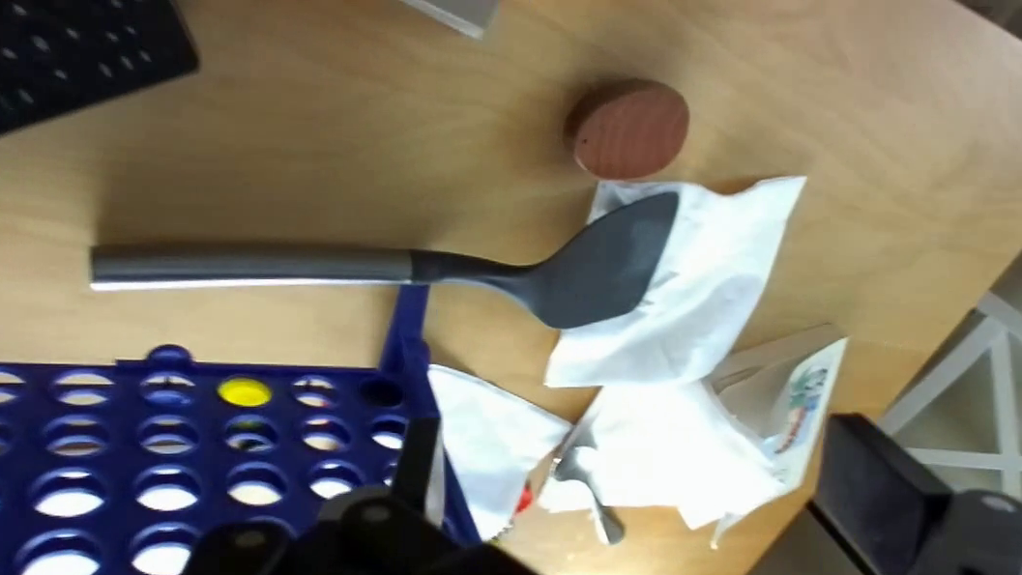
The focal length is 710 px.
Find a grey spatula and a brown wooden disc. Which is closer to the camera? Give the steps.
Grey spatula: pixel (581, 288), depth ≈ 44.3 cm
Brown wooden disc: pixel (625, 133), depth ≈ 38.7 cm
Comparison: 38.7 < 44.3
Answer: brown wooden disc
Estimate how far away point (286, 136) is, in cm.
35.5
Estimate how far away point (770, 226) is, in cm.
49.3
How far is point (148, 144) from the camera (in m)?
0.335
